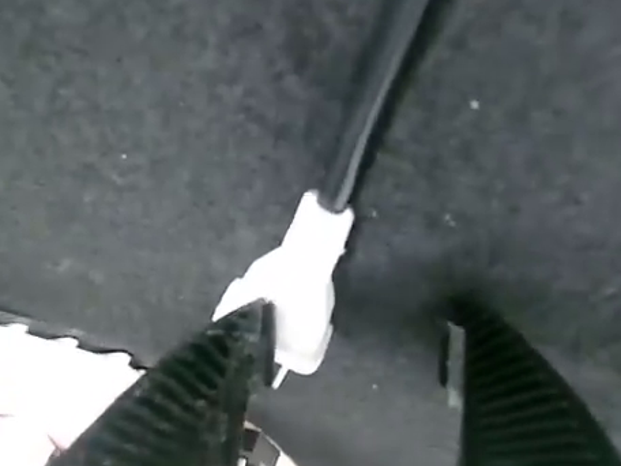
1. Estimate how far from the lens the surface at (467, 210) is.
Approximately 9.8 centimetres.
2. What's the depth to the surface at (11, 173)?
Approximately 13.1 centimetres.
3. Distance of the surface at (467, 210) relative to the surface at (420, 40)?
Approximately 3.0 centimetres.
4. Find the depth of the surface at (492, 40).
Approximately 7.7 centimetres.
